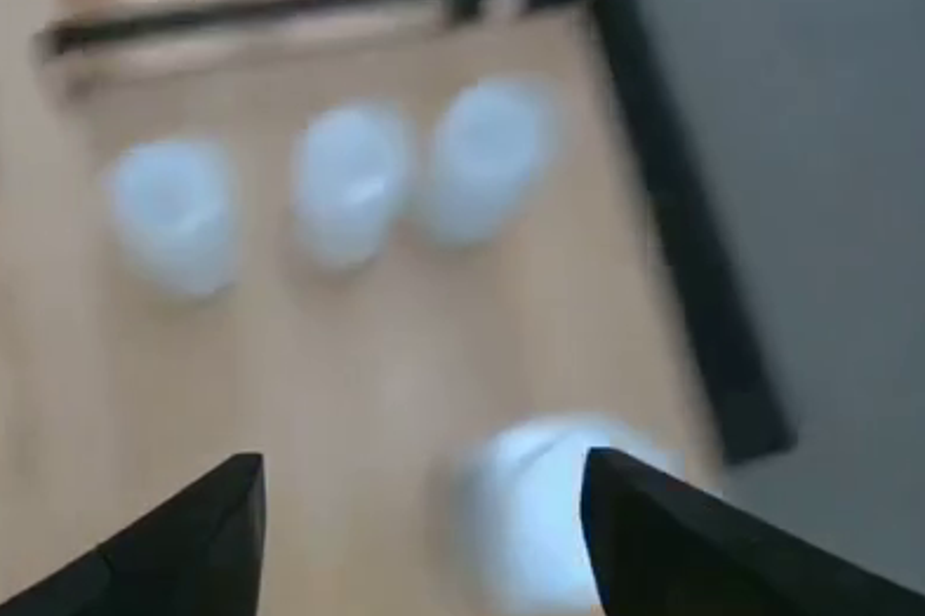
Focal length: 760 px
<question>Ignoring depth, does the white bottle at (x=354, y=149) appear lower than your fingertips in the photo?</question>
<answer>no</answer>
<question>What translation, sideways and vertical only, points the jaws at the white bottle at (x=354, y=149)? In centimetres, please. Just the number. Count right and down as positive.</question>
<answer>[-1.1, -3.4]</answer>
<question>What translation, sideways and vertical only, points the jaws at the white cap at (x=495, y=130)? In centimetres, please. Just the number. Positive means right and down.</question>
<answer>[+3.1, -4.0]</answer>
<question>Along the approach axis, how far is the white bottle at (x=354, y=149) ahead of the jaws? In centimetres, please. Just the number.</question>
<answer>13.6</answer>
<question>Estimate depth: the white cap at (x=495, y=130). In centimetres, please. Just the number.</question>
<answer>22.5</answer>
